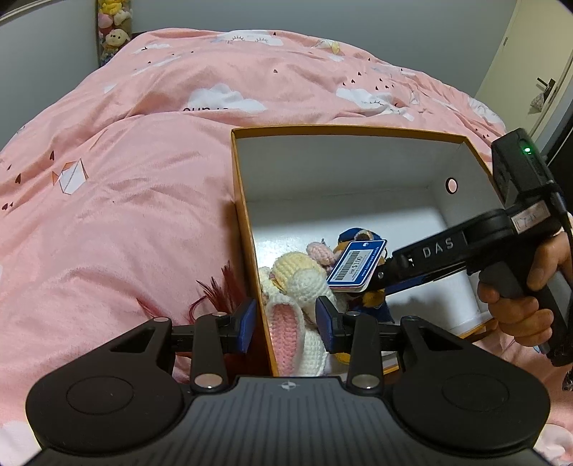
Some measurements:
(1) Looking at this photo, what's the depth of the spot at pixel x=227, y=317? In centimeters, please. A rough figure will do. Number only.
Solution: 10
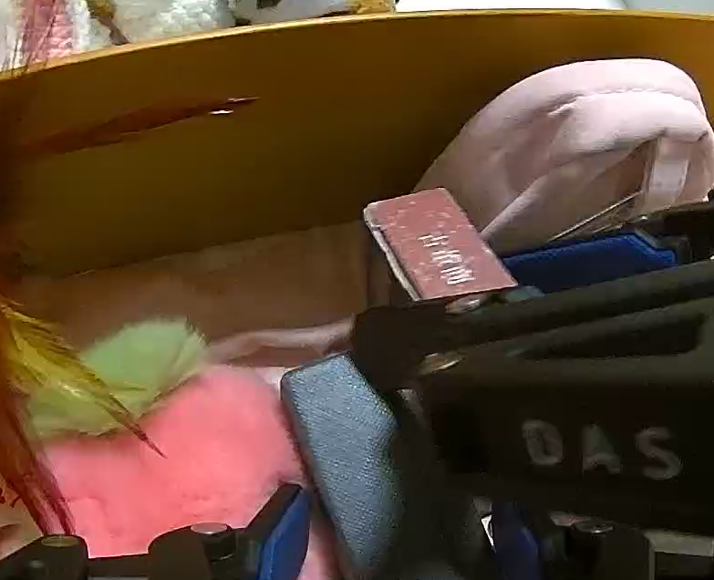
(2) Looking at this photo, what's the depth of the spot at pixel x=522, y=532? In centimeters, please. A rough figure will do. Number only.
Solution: 11
